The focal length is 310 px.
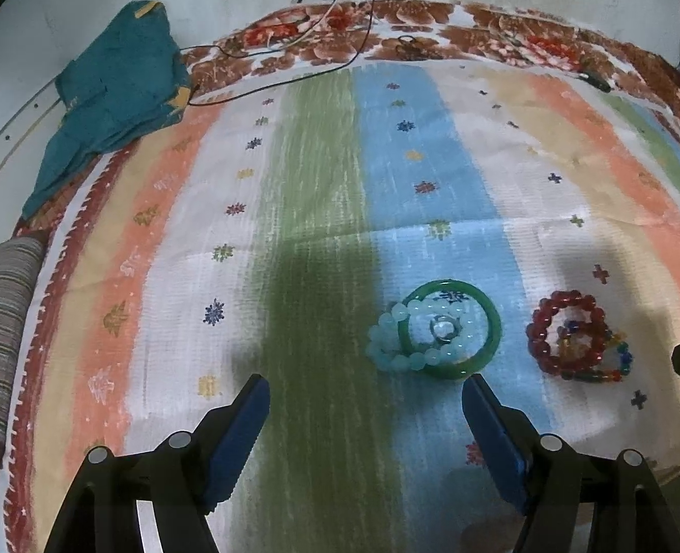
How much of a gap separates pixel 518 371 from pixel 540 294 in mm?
66

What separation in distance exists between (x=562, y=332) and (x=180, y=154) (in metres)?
0.498

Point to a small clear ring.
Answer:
(443,328)

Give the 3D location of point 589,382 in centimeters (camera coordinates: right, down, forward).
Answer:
(17.9, 7.3, 16.3)

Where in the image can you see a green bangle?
(492, 331)

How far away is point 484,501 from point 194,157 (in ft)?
1.569

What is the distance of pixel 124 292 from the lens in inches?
10.56

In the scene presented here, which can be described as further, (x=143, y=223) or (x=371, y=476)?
(x=143, y=223)

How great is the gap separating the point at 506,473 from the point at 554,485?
1.8 centimetres

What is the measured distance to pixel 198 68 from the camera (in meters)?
0.564

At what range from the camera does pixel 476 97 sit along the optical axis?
1.219 feet

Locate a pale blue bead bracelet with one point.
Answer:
[396, 346]

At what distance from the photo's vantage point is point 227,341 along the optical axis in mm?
221

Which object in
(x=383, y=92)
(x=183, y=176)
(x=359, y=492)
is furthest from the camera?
(x=383, y=92)

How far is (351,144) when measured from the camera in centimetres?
33.2

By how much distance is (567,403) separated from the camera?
16.0cm

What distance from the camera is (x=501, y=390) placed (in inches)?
6.96

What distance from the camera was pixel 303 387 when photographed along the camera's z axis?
196 millimetres

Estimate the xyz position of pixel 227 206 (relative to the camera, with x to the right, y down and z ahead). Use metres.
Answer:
(-0.116, -0.073, 0.304)

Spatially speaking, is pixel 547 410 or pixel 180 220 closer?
pixel 547 410

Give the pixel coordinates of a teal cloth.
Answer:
(116, 91)
